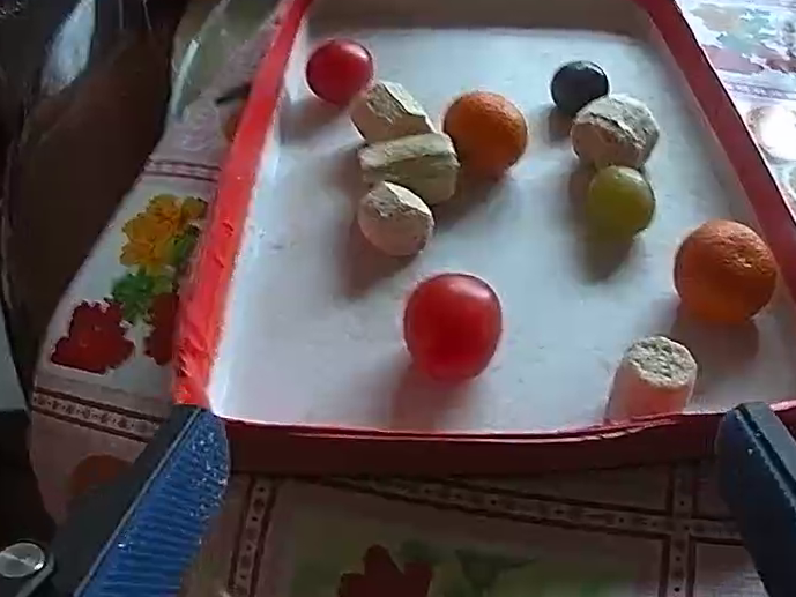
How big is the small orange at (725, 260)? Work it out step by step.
Actual size ≈ 3.6 cm
Edges: (725, 219), (725, 323)
Size in pixels = 323 - 219 = 104 px
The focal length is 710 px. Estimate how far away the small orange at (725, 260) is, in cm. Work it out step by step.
Depth = focal length * actual size / size in pixels = 710 * 3.6 / 104 = 24.6 cm
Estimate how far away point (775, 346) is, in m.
0.233
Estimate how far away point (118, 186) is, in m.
0.348
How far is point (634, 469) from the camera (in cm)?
20.5
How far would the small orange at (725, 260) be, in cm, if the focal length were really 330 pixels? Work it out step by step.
Depth = focal length * actual size / size in pixels = 330 * 3.6 / 104 = 11.4 cm
